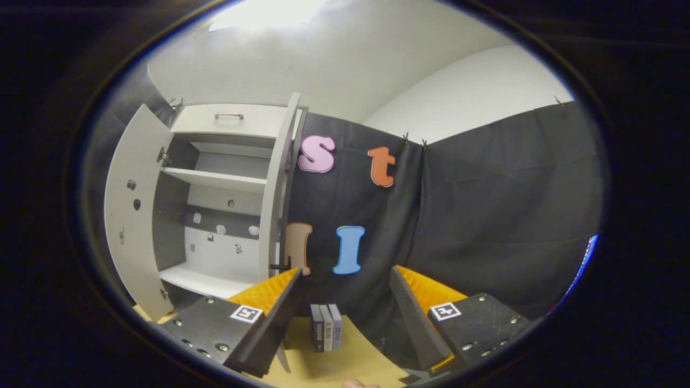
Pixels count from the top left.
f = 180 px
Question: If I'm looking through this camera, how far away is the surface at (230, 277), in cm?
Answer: 55.9

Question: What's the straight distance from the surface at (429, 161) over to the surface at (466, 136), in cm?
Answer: 31.6

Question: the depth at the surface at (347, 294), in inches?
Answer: 30.5

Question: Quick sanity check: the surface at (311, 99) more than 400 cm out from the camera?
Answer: No

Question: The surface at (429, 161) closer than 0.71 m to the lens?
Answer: No

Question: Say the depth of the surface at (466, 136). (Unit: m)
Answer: 0.760

